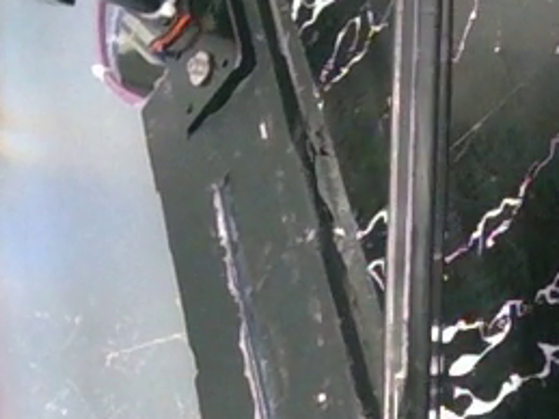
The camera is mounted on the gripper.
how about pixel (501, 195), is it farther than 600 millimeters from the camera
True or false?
False
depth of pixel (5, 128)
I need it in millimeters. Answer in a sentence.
From where the picture was taken, pixel (5, 128) is about 832 millimeters away.
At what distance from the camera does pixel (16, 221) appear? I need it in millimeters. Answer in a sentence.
Pixel (16, 221) sits 784 millimeters from the camera.
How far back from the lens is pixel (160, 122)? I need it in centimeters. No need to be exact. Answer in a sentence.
The distance from the camera to pixel (160, 122) is 59 centimeters.
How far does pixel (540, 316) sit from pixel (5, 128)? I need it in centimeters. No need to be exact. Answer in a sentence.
The segment joining pixel (5, 128) and pixel (540, 316) has a length of 61 centimeters.
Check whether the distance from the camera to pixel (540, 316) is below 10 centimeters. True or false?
False
